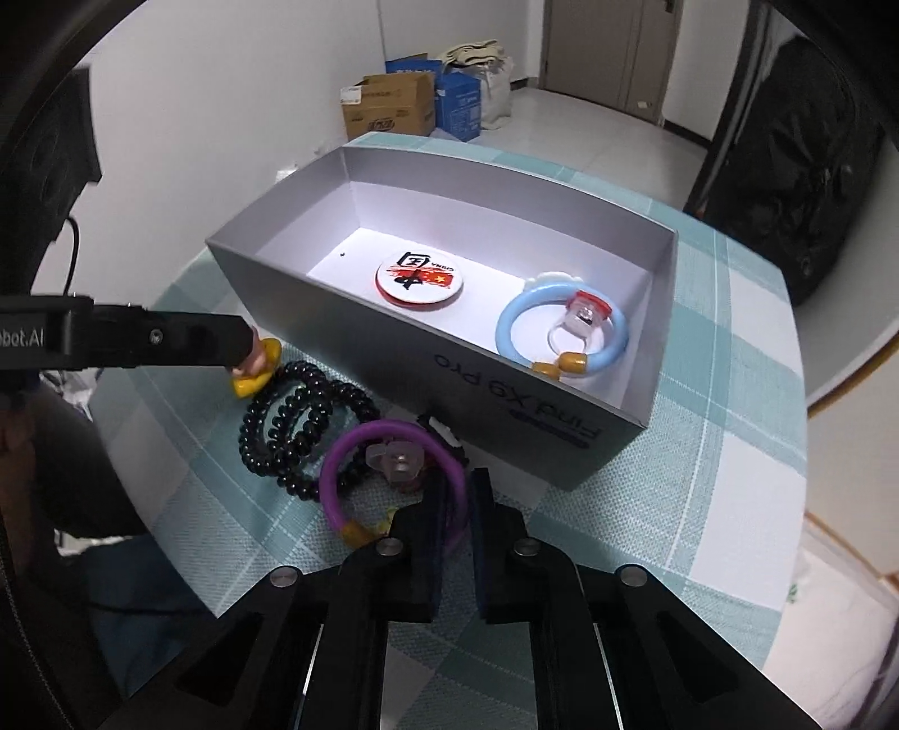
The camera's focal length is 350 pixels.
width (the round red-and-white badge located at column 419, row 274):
4.2 cm
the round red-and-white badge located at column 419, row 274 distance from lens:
16.0 cm
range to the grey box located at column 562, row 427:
8.7 cm
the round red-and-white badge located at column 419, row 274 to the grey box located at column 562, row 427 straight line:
10.8 cm
